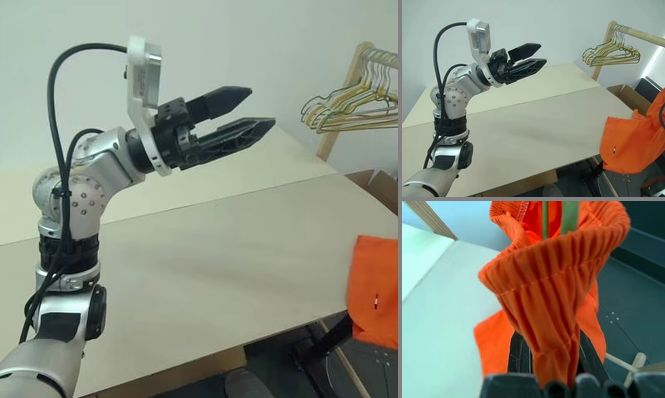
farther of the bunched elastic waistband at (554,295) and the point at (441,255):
The point at (441,255).
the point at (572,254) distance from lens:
68 millimeters.
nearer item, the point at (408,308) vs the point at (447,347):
The point at (447,347).
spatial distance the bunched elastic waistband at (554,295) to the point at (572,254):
19 millimeters.
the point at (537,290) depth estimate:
67 millimeters.
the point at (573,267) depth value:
70 millimeters.
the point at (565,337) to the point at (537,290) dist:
23 millimeters.
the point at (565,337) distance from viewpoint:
69 millimeters.
